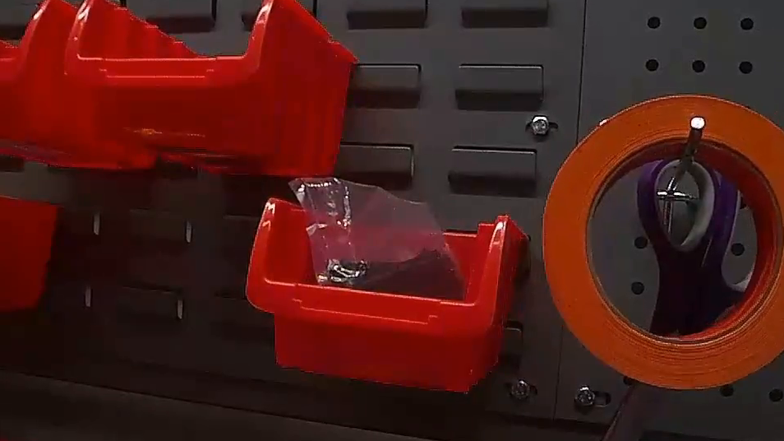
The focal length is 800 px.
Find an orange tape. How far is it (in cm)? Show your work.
Position in the image: (770, 171)
Edge pixels: (685, 96), (685, 388)
Apparent size = 388 - 96 = 292 px
Real size ≈ 11.6 cm
Distance from the camera = focal length · real size / apparent size = 800 · 11.6 / 292 = 31.8 cm
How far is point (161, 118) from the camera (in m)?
0.375
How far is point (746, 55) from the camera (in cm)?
42.5
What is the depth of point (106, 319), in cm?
54.7
